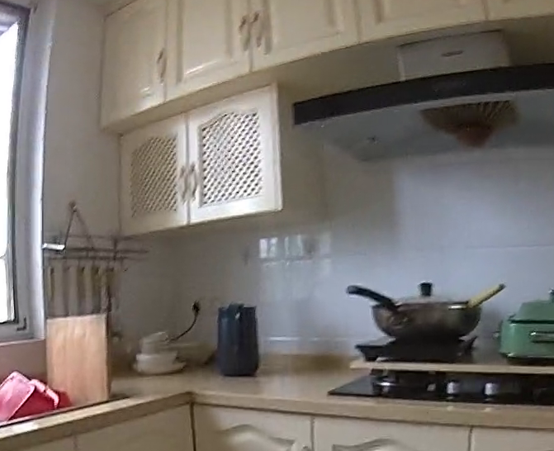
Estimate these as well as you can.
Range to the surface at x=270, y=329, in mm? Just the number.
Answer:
2151
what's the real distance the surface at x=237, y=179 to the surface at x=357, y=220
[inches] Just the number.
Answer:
19.2
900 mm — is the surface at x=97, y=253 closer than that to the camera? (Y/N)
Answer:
N
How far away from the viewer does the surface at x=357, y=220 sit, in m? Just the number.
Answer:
2.000
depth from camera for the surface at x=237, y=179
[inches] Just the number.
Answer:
76.8
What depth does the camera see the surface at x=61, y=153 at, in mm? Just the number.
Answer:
1942
